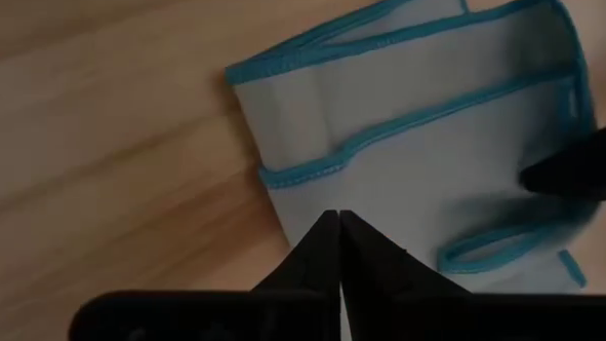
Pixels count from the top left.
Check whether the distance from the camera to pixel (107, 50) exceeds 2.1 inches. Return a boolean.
true
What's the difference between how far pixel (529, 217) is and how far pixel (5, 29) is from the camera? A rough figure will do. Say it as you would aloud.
three inches
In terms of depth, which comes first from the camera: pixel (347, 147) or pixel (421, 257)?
pixel (347, 147)
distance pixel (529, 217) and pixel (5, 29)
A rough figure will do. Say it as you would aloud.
nine inches
